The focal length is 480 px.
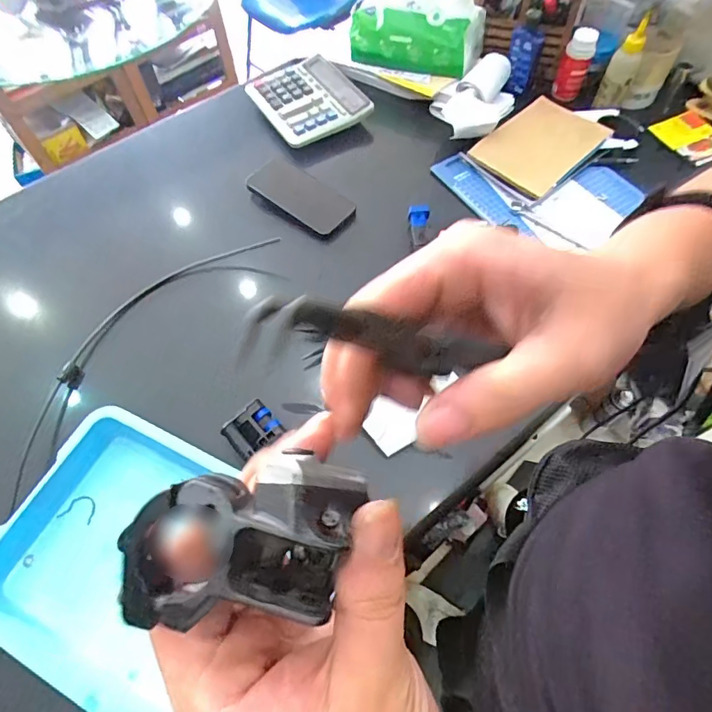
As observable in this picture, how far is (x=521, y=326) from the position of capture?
0.568ft

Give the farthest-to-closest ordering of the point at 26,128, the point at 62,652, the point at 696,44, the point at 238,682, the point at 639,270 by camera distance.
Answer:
the point at 26,128 → the point at 696,44 → the point at 62,652 → the point at 639,270 → the point at 238,682

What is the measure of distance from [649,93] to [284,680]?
100.7 cm

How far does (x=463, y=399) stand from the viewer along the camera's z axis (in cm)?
15.7

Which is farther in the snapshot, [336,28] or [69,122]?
[336,28]

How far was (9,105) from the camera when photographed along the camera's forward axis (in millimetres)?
1545

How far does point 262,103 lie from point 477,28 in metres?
0.37

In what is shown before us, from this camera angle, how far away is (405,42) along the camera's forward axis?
78.1cm

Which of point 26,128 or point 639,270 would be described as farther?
point 26,128

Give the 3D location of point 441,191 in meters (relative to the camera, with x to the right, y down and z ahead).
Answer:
(0.128, -0.246, 0.716)

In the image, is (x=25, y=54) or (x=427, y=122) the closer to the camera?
(x=427, y=122)

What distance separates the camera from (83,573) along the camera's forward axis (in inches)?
20.16

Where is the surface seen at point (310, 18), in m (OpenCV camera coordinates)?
(-0.183, -1.356, 1.923)

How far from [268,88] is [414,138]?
0.856 ft

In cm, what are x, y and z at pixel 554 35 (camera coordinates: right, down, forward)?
(34.0, -54.9, 82.0)

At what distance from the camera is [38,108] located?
1588 millimetres

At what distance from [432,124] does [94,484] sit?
71.9cm

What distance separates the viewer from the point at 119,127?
1.71 m

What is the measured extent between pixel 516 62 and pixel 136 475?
2.778 ft

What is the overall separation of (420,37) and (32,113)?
1.46 m

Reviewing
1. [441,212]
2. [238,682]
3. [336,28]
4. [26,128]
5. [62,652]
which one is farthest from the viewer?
[336,28]

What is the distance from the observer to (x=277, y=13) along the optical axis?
6.286ft

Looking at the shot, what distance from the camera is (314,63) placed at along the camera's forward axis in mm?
819
